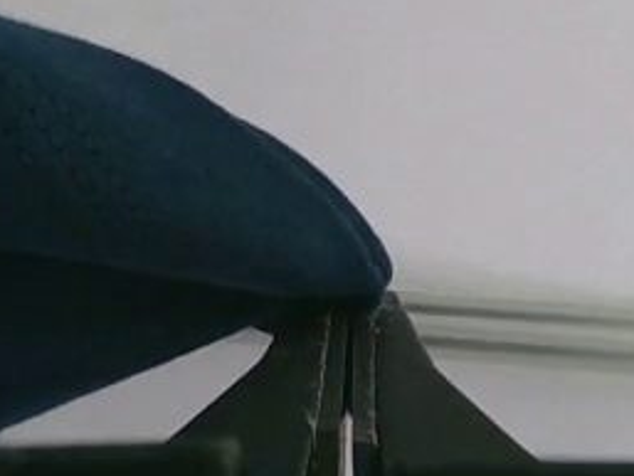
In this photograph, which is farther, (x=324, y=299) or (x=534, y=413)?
(x=534, y=413)

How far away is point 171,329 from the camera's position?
160 millimetres

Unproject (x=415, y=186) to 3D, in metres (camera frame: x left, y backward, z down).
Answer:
(-0.060, -0.584, -0.032)

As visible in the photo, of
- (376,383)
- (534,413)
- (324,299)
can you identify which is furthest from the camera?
(534,413)

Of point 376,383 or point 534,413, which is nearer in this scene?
point 376,383

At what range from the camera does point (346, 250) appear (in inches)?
5.68

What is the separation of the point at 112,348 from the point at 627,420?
48.6 centimetres

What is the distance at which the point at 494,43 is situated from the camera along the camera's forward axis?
0.516m

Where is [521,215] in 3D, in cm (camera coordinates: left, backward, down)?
(-12.5, -58.4, -1.4)

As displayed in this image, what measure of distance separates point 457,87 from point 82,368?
1.344 ft

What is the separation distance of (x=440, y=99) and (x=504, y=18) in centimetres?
6.2

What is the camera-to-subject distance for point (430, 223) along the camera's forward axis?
59.9 centimetres

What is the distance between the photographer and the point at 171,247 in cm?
14.0

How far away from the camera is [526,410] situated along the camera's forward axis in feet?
1.968

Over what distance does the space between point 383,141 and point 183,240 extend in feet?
1.437

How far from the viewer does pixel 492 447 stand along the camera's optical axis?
0.279 feet

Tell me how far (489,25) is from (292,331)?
42.0 centimetres

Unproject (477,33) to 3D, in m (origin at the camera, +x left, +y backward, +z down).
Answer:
(-0.087, -0.514, -0.111)

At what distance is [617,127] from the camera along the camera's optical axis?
53.4 cm

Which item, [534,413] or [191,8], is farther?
[534,413]

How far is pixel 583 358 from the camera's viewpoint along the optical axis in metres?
0.609

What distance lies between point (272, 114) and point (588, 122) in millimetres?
181

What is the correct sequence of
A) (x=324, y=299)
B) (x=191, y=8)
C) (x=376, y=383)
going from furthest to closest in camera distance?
(x=191, y=8), (x=324, y=299), (x=376, y=383)
